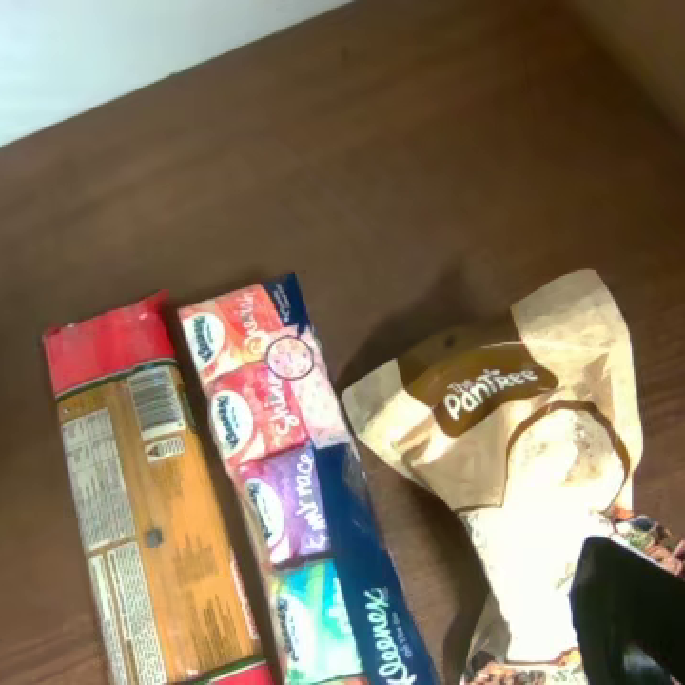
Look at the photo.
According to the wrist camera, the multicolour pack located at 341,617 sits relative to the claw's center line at 16.2 cm down.
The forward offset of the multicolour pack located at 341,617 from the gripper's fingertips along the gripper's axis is 13.3 cm.
